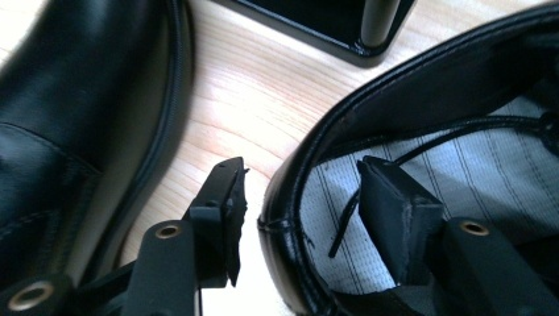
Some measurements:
Looking at this photo, what's the depth of the point at (x=54, y=286)? A rough figure will do.
It's 54 mm away.

How far back from the lens is the point at (x=253, y=211)? A rough figure will do.
162 mm or so.

how about the point at (x=190, y=40), is it farther than 400 mm from the camera
(yes/no)
no

